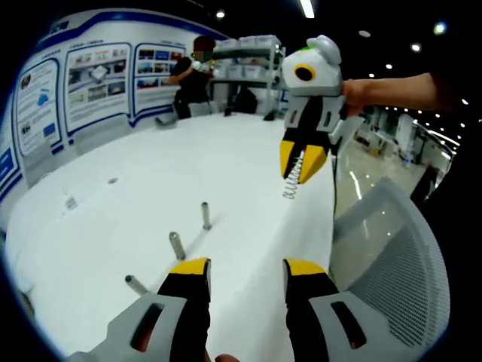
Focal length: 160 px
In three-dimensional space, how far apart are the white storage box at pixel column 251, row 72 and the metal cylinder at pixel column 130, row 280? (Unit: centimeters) approximately 266.0 centimeters
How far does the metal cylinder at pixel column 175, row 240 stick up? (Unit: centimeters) approximately 5.7 centimeters
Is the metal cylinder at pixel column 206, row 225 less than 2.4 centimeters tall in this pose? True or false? false
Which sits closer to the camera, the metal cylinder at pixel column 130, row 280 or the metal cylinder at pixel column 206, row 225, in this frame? the metal cylinder at pixel column 130, row 280
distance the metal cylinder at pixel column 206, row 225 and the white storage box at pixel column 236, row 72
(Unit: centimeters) approximately 266.4 centimeters
